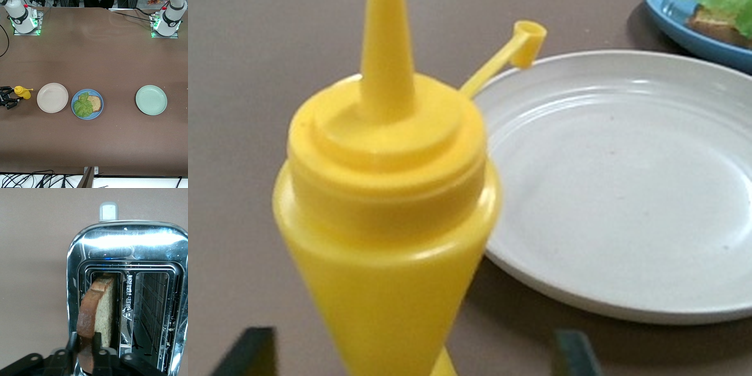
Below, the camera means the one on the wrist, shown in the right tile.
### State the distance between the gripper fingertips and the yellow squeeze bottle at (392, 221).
Approx. 6.7 cm

